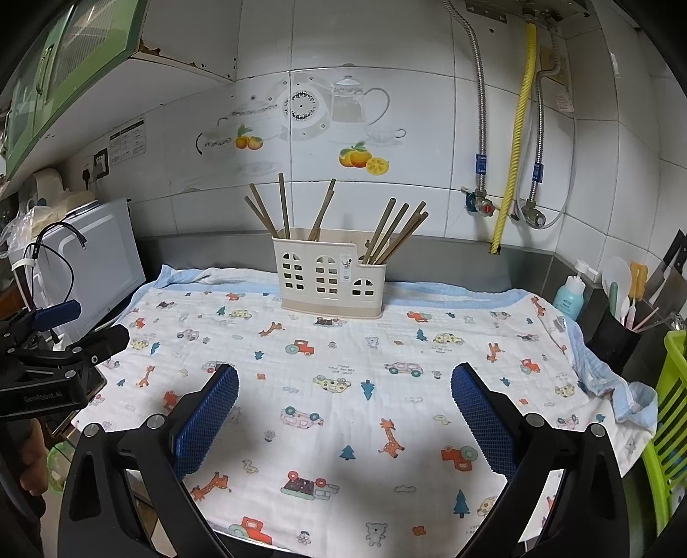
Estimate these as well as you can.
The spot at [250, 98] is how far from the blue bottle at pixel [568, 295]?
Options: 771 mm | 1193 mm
771 mm
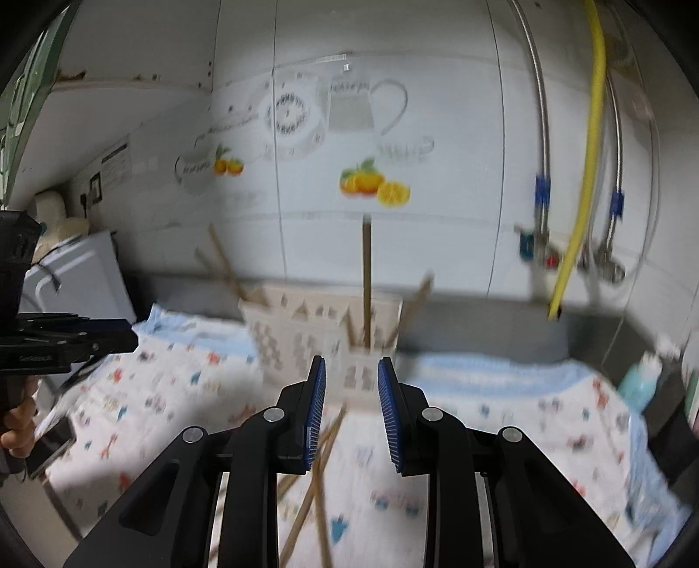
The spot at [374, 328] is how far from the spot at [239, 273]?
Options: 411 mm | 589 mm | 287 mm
287 mm
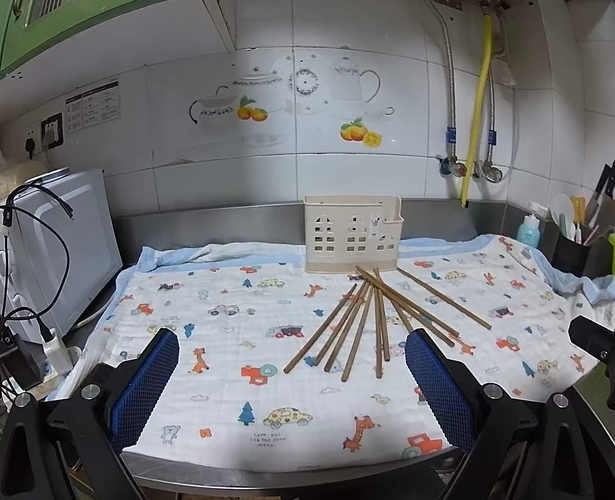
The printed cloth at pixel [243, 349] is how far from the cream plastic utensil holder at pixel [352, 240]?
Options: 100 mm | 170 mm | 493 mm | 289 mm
289 mm
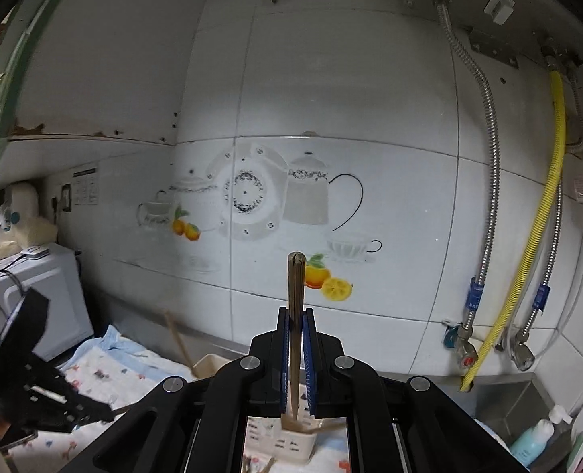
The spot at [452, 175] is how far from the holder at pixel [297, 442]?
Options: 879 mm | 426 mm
426 mm
